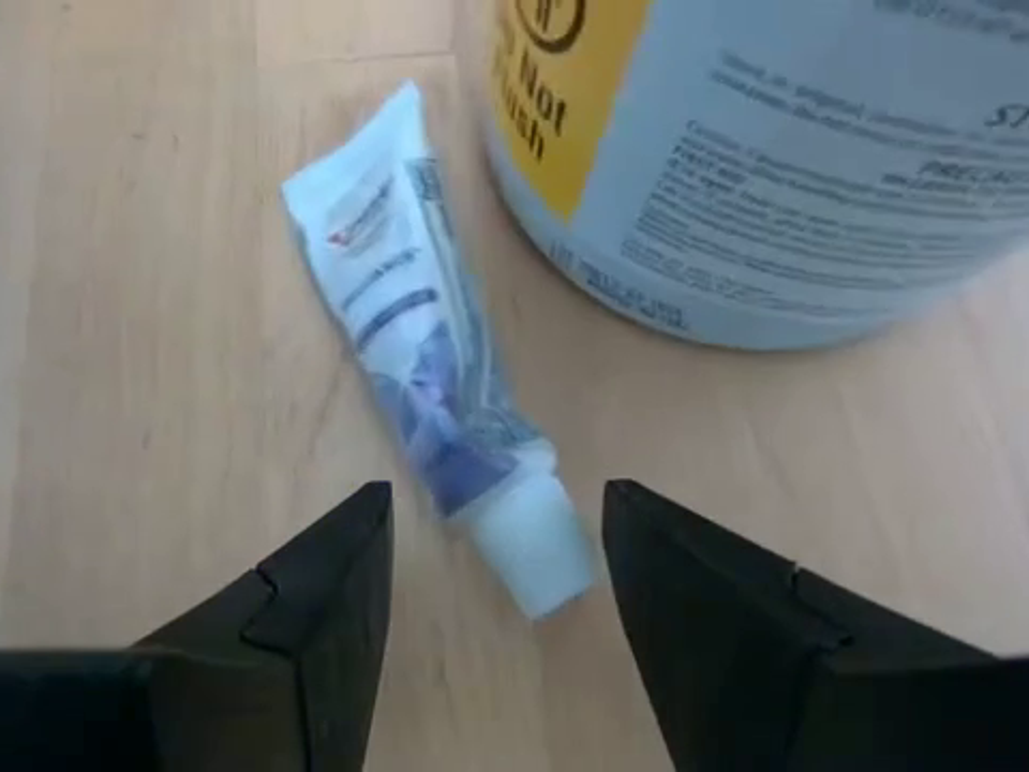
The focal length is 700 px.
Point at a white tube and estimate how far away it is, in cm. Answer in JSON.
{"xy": [431, 374], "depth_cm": 11.6}
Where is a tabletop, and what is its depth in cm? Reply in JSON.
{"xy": [65, 322], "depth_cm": 14.2}
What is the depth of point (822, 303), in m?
0.119
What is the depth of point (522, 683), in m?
0.120
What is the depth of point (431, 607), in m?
0.124
